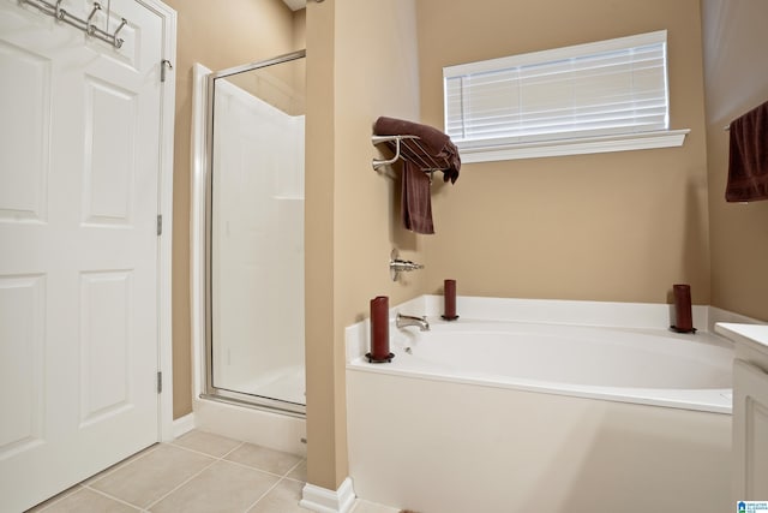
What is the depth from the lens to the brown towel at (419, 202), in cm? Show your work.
Edges: (412, 162), (417, 233)
Physical size parallel to the image plane ≈ 37.8 cm
Size in pixels = √((417 - 412)² + (233 - 162)²) = 71 px
Focal length ≈ 340 px
Depth = focal length × physical size / size in pixels = 340 × 37.8 / 71 = 181.0 cm
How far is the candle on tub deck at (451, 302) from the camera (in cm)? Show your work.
Edges: (450, 279), (450, 321)
Physical size parallel to the image plane ≈ 27.0 cm
Size in pixels = 321 - 279 = 42 px
Depth = focal length × physical size / size in pixels = 340 × 27.0 / 42 = 218.6 cm
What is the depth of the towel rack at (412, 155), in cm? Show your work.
Edges: (371, 161), (445, 169)
Physical size parallel to the image plane ≈ 36.2 cm
Size in pixels = √((445 - 371)² + (169 - 161)²) = 74 px
Depth = focal length × physical size / size in pixels = 340 × 36.2 / 74 = 166.3 cm
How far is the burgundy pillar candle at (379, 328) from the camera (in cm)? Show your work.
Edges: (379, 295), (380, 362)
Physical size parallel to the image plane ≈ 26.8 cm
Size in pixels = √((380 - 379)² + (362 - 295)²) = 67 px
Depth = focal length × physical size / size in pixels = 340 × 26.8 / 67 = 136.0 cm
